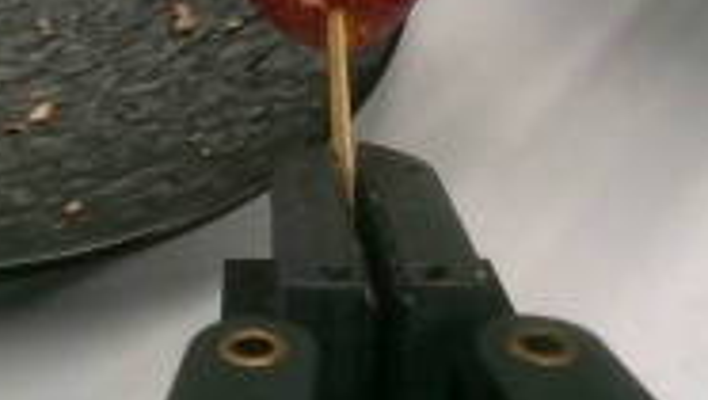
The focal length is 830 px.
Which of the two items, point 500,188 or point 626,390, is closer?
point 626,390

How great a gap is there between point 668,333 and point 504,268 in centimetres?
3.6

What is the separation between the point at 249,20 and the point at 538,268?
0.286 feet

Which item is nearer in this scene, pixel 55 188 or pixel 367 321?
pixel 367 321

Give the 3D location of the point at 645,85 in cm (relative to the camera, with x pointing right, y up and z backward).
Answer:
(7.7, 3.1, -22.9)

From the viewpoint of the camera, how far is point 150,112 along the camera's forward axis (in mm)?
172

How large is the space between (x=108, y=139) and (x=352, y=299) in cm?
10.2

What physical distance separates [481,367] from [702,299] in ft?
0.45

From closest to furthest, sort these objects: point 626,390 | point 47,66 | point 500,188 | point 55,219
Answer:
point 626,390
point 55,219
point 47,66
point 500,188

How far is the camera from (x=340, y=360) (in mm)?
81

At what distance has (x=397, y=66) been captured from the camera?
0.22 metres

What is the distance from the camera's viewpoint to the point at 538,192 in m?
0.20

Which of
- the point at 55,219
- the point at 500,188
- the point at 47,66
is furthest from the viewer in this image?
the point at 500,188

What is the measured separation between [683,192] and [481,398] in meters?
0.15

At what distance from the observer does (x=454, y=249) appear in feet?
0.28

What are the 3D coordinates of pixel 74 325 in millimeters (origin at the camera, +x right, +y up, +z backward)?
(-54, -24, -156)

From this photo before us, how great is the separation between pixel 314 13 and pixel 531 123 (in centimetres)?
10.8

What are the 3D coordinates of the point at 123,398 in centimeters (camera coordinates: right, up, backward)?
(-4.3, -3.7, -15.1)

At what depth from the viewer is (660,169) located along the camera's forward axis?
212 millimetres

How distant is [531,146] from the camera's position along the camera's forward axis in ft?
0.68

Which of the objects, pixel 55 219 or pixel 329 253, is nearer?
pixel 329 253

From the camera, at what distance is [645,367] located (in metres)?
0.18

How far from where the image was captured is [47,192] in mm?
151
